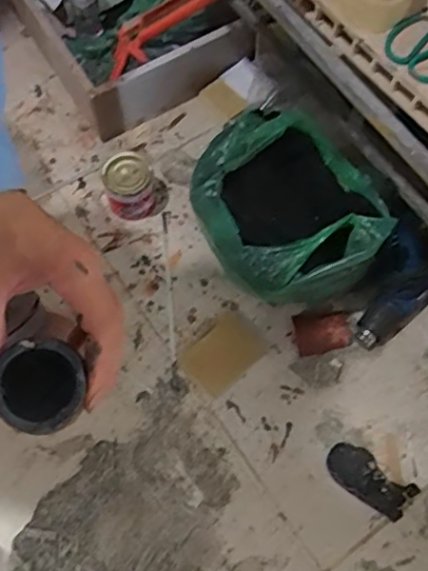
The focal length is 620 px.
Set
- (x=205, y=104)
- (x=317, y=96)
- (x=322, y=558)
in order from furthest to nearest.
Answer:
(x=205, y=104) > (x=317, y=96) > (x=322, y=558)

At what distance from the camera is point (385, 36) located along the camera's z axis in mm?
790

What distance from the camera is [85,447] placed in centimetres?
107.9

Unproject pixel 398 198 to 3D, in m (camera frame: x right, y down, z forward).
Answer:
(0.314, -0.148, 1.055)

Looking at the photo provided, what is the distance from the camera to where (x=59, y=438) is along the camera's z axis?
1.088m

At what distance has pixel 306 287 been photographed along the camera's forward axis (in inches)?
39.57

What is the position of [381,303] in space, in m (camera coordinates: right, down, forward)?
(0.306, 0.032, 1.137)

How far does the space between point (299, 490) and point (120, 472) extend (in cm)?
30.6

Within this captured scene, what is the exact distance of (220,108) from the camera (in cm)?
131.0

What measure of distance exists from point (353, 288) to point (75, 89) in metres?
0.707

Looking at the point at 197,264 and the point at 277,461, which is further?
the point at 197,264

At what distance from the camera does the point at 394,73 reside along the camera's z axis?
0.769 metres

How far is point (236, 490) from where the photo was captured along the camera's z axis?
1.064 metres

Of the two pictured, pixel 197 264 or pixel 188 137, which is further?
pixel 188 137

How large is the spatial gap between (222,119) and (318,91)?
248 millimetres

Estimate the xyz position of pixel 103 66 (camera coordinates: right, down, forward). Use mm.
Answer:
(-242, -478, 1337)

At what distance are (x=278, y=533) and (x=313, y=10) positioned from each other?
2.642 ft

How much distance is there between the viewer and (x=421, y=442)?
1.093m

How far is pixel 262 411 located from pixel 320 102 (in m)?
0.574

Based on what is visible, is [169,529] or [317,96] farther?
[317,96]

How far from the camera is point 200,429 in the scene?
1100mm

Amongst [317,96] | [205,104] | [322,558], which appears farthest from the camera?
[205,104]

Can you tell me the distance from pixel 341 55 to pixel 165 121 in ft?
1.891
